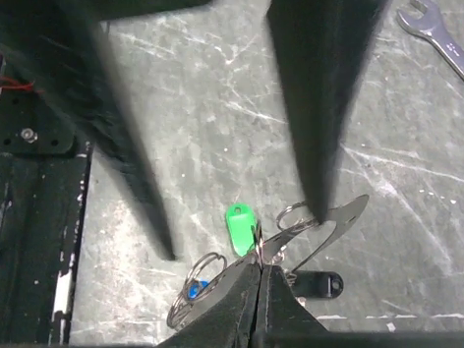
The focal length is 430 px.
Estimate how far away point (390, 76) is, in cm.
41.8
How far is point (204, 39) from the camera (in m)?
0.418
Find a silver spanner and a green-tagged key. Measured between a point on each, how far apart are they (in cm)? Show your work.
Silver spanner: pixel (425, 27), depth ≈ 43.4 cm
Green-tagged key: pixel (240, 216), depth ≈ 36.0 cm
Difference across the image ≈ 26.7 cm
Depth difference = 43.4 - 36.0 = 7.4 cm
Straight-line distance = sqrt(difference across the image^2 + depth difference^2) = sqrt(26.7^2 + 7.4^2) = 27.7 cm
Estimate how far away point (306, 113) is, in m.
0.119
